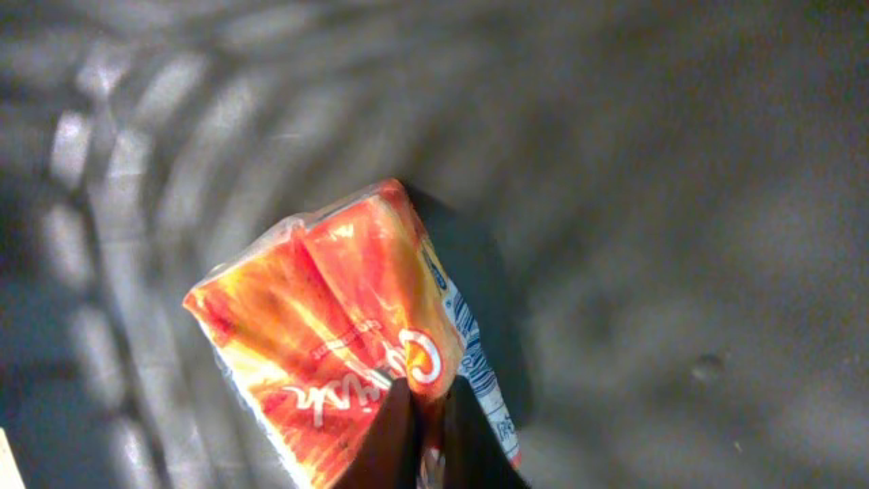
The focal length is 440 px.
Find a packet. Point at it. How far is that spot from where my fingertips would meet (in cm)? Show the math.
Where the fingertips would meet: at (431, 401), depth ≈ 9.5 cm
Packet: at (333, 313), depth ≈ 9.7 cm
Ahead = object depth - fingertip depth = 9.7 - 9.5 = 0.2 cm
Right of the fingertips ≈ -2.2 cm
Down from the fingertips ≈ -1.9 cm
Straight-line distance = sqrt(ahead^2 + right^2 + down^2) = sqrt(0.2^2 + (-2.2)^2 + (-1.9)^2) = 2.9 cm
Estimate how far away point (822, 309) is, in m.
0.096
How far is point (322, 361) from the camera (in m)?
0.099
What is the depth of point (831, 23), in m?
0.086
